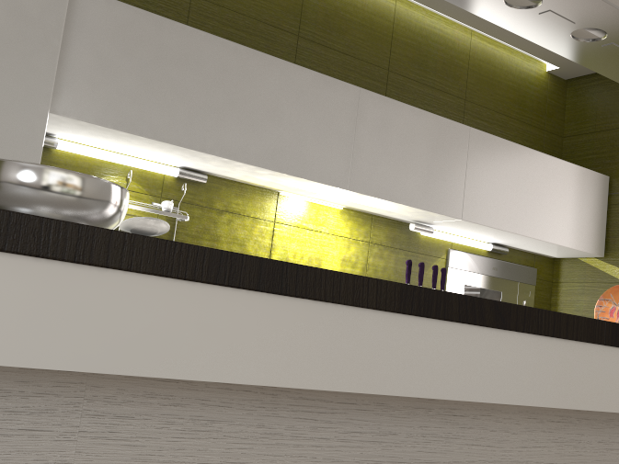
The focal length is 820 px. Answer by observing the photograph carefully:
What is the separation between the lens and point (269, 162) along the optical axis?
9.99 feet

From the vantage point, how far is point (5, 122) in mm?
2378

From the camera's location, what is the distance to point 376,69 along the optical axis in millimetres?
3804

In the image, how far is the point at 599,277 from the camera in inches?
166

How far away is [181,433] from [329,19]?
2.62 m

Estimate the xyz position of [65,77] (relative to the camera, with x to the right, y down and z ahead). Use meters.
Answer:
(-0.78, -0.49, 2.62)

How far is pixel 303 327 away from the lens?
131cm

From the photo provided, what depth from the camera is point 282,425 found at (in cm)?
152

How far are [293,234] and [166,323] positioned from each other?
233cm

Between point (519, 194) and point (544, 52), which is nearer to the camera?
point (519, 194)

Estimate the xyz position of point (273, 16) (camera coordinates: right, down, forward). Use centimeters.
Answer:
(-15, -92, 349)

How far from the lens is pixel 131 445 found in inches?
53.2

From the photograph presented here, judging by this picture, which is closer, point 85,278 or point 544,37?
point 85,278

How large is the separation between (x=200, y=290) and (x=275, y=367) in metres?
0.18

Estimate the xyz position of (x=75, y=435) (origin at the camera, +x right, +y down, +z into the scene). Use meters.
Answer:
(-0.37, 0.32, 1.30)

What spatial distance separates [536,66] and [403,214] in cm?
144

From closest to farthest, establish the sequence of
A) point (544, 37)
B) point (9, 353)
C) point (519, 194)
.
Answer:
point (9, 353)
point (544, 37)
point (519, 194)

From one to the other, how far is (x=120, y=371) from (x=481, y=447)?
3.23 feet

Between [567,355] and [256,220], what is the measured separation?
189cm

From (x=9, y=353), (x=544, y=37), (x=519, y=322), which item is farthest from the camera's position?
(x=544, y=37)

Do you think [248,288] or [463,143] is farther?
[463,143]

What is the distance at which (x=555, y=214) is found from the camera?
3993 mm

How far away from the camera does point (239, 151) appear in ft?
9.75
